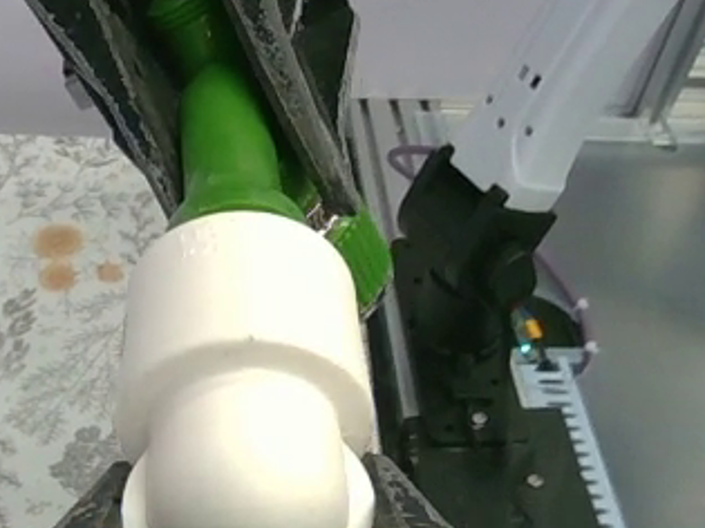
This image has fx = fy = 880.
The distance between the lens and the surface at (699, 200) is eighty-two centimetres.
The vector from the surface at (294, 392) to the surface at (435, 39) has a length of seventy-seven centimetres.
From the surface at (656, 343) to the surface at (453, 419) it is nineteen centimetres.
